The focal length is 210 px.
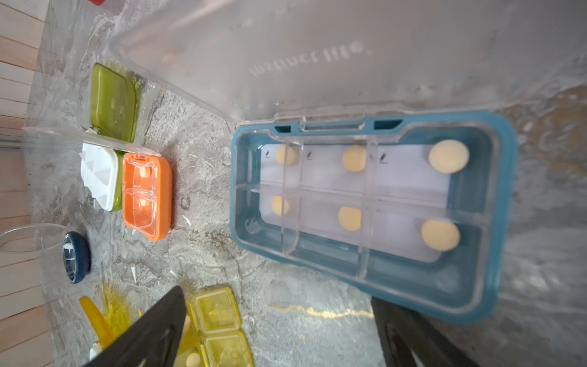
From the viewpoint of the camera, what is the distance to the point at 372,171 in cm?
9.9

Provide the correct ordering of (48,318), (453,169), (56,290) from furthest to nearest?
1. (48,318)
2. (56,290)
3. (453,169)

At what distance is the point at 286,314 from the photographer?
0.426ft

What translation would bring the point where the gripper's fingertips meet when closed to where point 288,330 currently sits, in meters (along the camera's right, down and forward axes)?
(0.004, 0.037, 0.034)

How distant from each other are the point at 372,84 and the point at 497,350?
0.369 feet

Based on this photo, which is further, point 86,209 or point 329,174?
point 86,209

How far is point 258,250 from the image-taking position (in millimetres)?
118

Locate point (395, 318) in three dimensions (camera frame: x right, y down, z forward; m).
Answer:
(0.043, 0.049, 0.078)

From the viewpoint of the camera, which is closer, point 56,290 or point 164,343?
point 164,343

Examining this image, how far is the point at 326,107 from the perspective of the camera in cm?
10.9

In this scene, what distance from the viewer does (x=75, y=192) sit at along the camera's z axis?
1.123ft

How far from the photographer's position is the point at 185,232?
0.600ft

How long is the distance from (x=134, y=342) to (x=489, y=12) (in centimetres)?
16.2

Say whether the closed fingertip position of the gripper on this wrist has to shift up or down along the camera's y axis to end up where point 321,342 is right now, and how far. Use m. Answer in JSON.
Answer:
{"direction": "down", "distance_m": 0.036}

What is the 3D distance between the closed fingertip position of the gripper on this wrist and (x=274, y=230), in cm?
4.1

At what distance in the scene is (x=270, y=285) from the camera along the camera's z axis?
135 millimetres

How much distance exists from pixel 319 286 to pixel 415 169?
0.08 meters

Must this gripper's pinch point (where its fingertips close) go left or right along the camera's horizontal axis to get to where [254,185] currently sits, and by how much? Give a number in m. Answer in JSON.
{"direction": "left", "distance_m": 0.018}

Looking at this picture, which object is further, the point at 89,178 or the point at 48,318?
the point at 48,318

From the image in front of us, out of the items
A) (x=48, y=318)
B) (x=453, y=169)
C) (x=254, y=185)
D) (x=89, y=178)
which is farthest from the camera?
(x=48, y=318)

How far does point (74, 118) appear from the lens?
0.33m

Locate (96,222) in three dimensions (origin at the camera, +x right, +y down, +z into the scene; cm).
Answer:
(-26.8, 5.7, 29.7)

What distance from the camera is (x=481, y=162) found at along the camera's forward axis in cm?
7.1

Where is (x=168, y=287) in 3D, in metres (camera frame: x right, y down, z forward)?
(-0.111, 0.097, 0.201)

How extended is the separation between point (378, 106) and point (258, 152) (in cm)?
7.2

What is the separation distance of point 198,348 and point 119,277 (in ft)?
0.56

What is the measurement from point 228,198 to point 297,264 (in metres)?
0.07
